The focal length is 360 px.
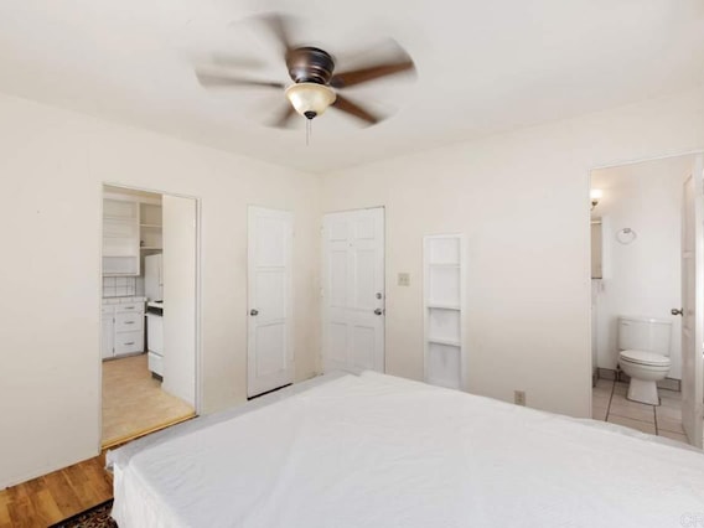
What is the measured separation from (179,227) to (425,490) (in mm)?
3244

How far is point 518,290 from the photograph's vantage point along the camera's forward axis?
2.89 metres

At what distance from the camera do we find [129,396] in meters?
3.58

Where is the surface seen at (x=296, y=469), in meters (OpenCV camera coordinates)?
(-0.20, 0.73, 1.28)

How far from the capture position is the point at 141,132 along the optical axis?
2807 mm

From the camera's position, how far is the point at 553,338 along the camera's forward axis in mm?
2740

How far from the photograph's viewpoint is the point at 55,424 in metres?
2.37

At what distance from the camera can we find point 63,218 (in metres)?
2.43

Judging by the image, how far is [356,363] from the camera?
393 centimetres

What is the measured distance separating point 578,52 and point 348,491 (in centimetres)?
228

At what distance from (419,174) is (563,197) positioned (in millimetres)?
1248

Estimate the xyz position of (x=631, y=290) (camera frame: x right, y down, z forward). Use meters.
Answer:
(2.95, 0.28, 3.86)

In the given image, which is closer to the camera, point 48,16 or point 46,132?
point 48,16

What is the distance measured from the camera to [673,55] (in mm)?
1907

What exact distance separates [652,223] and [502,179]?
6.72 feet

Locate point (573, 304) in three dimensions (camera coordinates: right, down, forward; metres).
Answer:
(1.62, 0.29, 2.66)

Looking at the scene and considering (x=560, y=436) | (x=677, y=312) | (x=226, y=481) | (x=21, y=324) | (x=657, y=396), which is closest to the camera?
(x=226, y=481)

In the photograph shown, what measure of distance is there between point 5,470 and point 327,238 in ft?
10.4

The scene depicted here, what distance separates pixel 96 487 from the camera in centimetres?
222

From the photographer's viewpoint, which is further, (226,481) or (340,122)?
(340,122)

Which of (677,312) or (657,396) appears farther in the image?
(657,396)

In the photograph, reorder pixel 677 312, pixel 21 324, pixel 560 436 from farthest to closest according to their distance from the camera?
pixel 677 312 → pixel 21 324 → pixel 560 436

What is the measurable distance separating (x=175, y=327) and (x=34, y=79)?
2.30m
